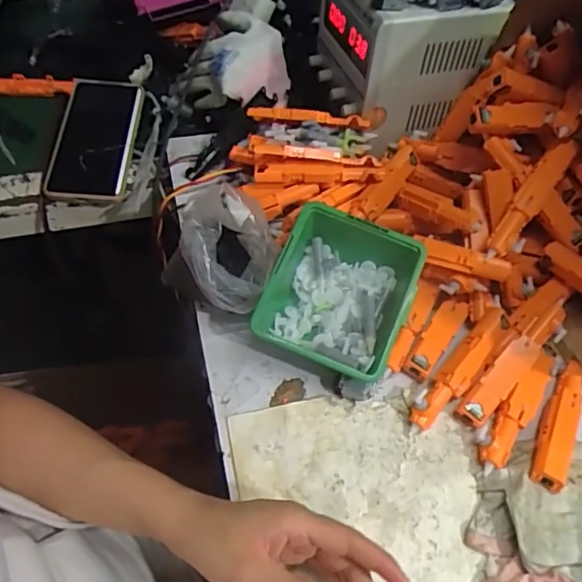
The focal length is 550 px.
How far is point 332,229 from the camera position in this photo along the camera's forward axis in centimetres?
46.5

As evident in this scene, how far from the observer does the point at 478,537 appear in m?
0.390

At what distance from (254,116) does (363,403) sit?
291mm

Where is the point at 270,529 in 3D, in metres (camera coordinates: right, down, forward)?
(-0.013, 0.143, 0.328)

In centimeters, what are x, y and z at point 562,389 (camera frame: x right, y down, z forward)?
(21.8, 7.9, 43.9)

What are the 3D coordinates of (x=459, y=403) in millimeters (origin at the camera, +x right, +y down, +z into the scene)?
(135, 90, 438)

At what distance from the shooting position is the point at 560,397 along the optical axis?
43.3 centimetres

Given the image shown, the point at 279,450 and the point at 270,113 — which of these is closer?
the point at 279,450

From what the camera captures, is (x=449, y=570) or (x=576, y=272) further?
(x=576, y=272)

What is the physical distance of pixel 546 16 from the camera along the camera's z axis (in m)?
0.466

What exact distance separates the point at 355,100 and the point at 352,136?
0.113 feet

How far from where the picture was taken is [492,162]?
0.499 m

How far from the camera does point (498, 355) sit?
446 millimetres

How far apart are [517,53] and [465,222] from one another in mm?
160

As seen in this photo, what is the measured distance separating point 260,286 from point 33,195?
0.267 m

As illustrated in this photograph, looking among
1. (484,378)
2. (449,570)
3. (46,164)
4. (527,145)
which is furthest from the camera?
(46,164)

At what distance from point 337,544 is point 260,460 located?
10.4 cm

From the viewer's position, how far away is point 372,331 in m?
0.437

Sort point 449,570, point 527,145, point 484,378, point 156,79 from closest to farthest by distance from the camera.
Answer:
1. point 449,570
2. point 484,378
3. point 527,145
4. point 156,79

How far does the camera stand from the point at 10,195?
538mm

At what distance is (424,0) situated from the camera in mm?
454

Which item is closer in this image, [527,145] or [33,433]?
[33,433]

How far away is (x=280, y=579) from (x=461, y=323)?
0.835 ft
